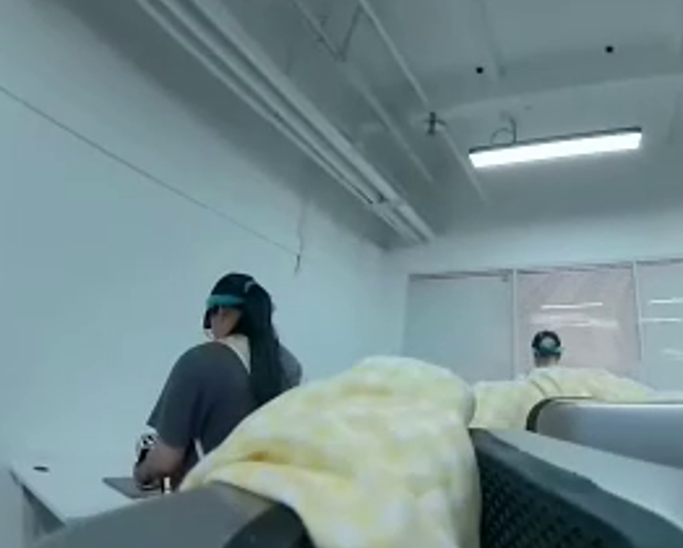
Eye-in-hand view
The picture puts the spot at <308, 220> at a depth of 9.7 ft.
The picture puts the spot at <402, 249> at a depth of 12.7 ft.
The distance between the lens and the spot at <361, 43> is 8.9 ft.
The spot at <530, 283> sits 10.1 ft from the camera.
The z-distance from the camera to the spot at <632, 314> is 8.4 ft.
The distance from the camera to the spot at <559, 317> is 9.5 ft.
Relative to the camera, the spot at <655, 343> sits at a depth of 7.9 ft.
